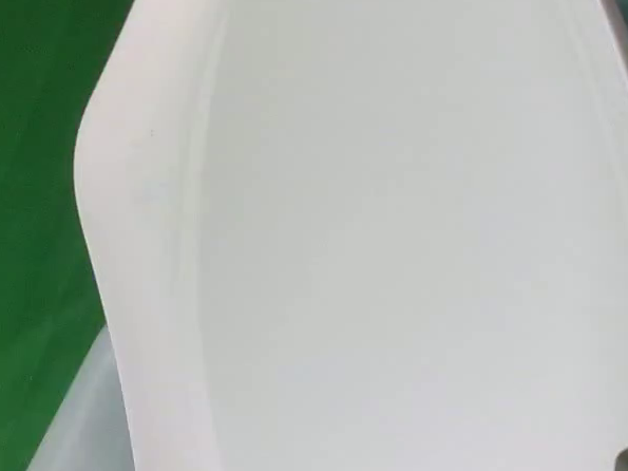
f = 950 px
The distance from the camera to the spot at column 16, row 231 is 54 cm.
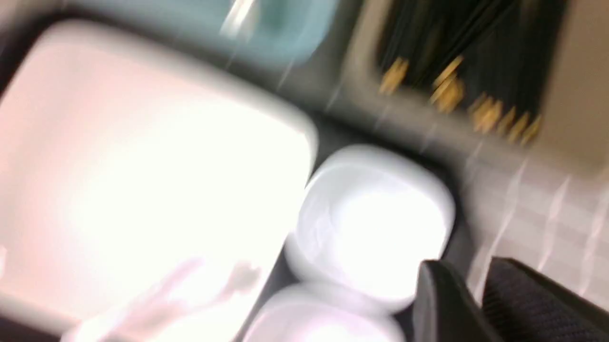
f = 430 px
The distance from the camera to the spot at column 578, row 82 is 38 cm.
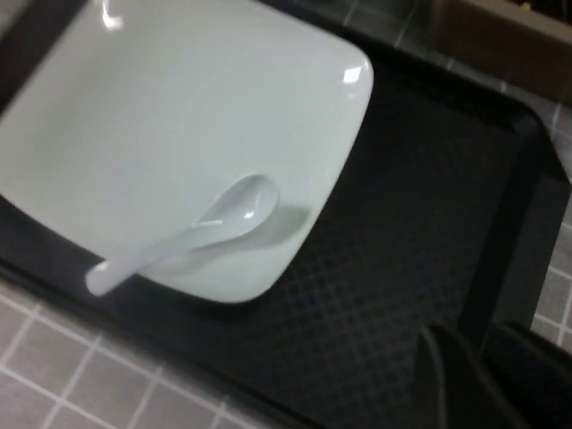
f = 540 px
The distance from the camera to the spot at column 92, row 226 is 39 cm.
